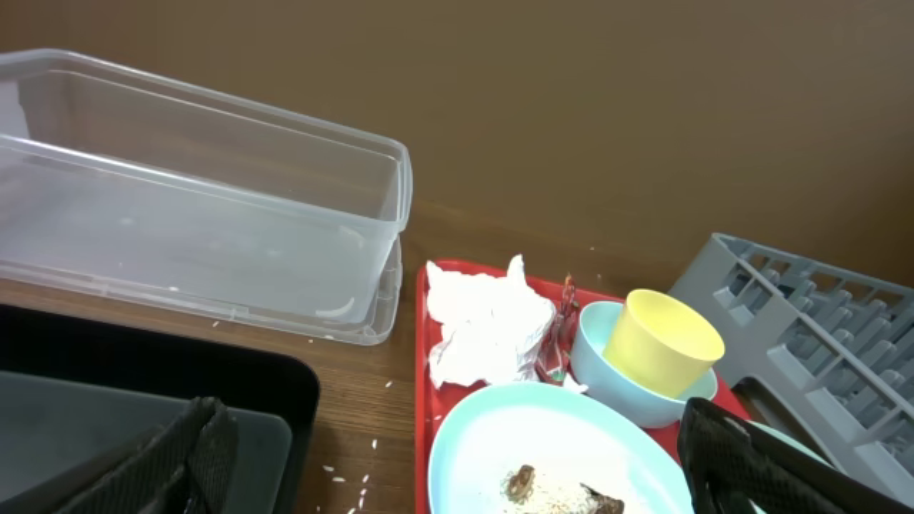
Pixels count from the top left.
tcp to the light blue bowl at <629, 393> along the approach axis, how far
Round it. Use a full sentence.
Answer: For the fingertips to be even with the light blue bowl at <629, 393>, the arm must advance 19 cm.
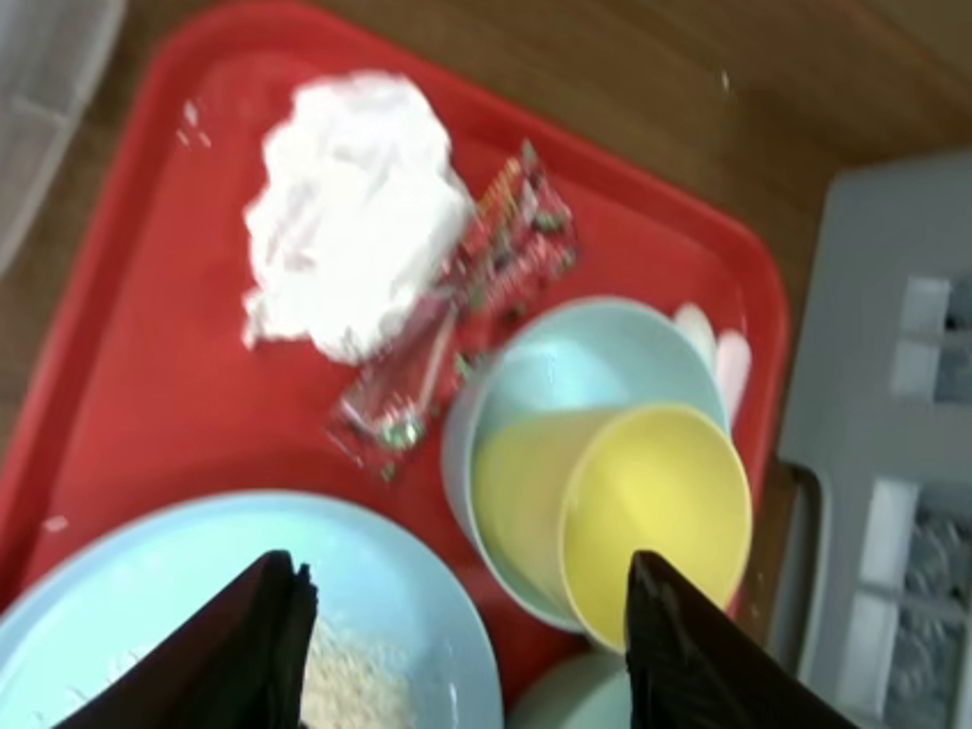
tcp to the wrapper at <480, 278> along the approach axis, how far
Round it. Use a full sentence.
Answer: For the fingertips to be even with the wrapper at <480, 278>, the arm must advance 19 cm.
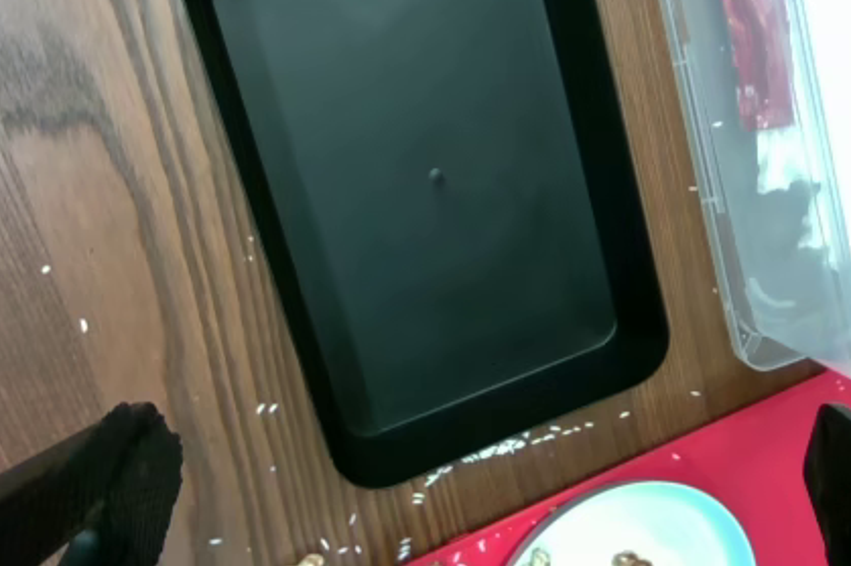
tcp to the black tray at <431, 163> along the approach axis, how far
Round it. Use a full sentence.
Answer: For the fingertips to be even with the black tray at <431, 163>, the arm must advance 25 cm.
